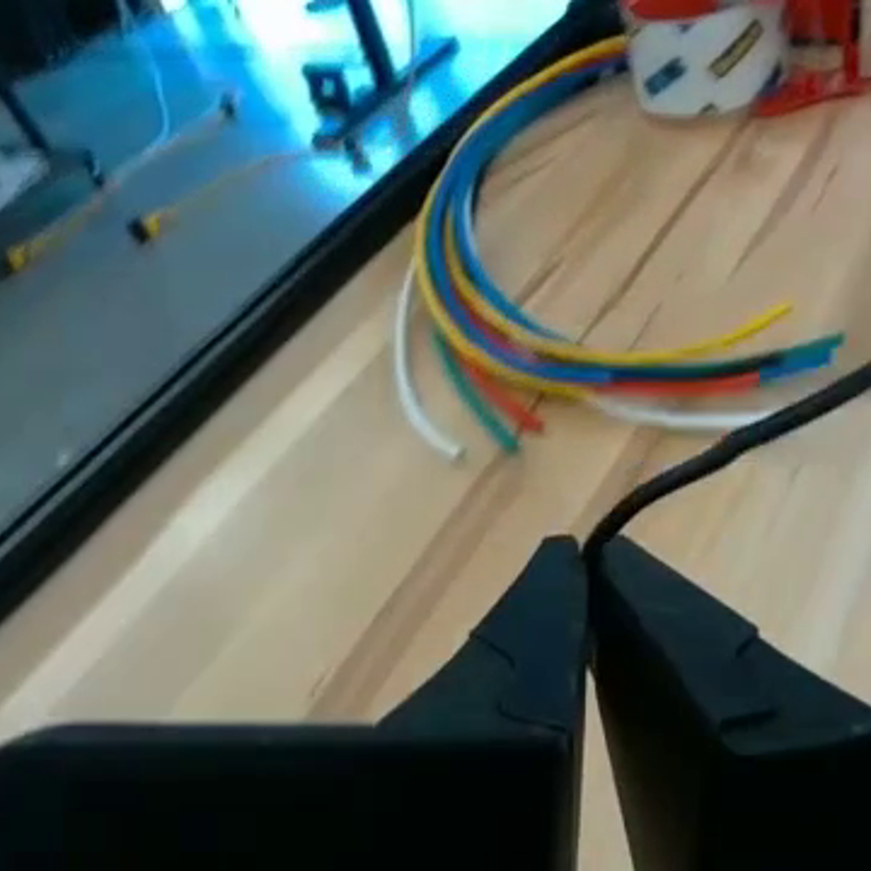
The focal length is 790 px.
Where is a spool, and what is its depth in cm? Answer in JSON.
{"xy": [707, 44], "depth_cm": 40.6}
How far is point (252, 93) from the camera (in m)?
3.30
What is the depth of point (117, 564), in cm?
30.6
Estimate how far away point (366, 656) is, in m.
0.25
